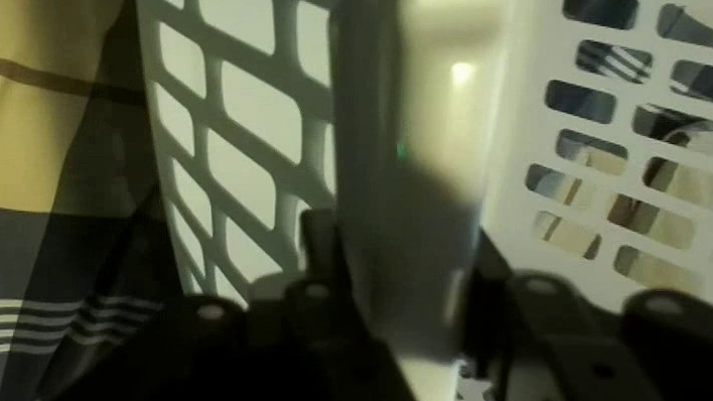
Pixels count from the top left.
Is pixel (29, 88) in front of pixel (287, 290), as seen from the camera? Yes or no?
No
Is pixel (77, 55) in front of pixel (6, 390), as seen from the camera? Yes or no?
Yes
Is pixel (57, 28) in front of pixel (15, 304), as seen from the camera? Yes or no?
Yes
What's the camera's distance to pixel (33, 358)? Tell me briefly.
Close to 18.0 in.
